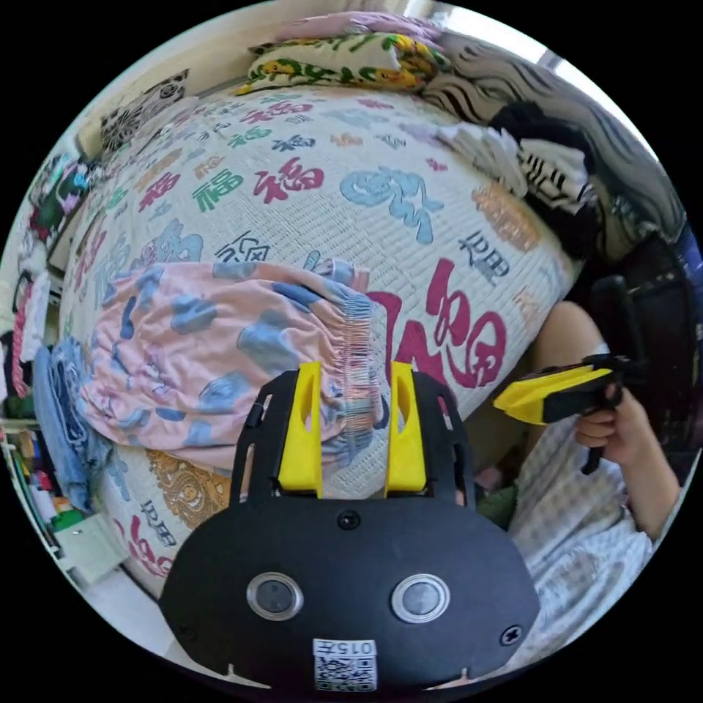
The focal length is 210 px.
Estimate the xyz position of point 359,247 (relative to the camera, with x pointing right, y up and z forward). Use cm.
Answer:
(0.4, 14.1, 23.6)

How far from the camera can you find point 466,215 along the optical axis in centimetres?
26.4

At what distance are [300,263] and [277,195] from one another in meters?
0.142

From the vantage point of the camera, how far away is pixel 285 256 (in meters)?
0.227

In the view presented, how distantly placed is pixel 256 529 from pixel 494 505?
0.354m

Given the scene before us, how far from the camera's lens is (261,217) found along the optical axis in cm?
23.1

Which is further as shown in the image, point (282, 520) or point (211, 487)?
point (211, 487)

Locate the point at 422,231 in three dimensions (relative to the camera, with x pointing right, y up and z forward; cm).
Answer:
(9.5, 18.1, 25.0)

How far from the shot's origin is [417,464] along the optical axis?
6.6cm

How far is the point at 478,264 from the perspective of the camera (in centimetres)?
25.1

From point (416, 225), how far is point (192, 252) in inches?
12.86

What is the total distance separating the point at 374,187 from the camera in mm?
253

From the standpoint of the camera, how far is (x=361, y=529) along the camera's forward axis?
0.143 ft

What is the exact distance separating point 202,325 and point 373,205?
0.277 meters

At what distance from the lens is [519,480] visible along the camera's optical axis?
236 mm

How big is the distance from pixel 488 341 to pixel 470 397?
77 millimetres

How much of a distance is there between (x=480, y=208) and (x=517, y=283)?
0.519 ft

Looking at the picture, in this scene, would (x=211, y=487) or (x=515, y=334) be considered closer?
(x=211, y=487)

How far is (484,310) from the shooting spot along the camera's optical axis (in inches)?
9.52

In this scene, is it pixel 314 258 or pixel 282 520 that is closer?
pixel 282 520

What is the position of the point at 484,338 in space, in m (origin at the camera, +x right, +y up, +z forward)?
(0.167, 0.027, 0.237)

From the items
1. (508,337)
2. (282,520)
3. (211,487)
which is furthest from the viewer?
(508,337)

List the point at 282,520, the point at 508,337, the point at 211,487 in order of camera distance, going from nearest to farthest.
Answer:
1. the point at 282,520
2. the point at 211,487
3. the point at 508,337
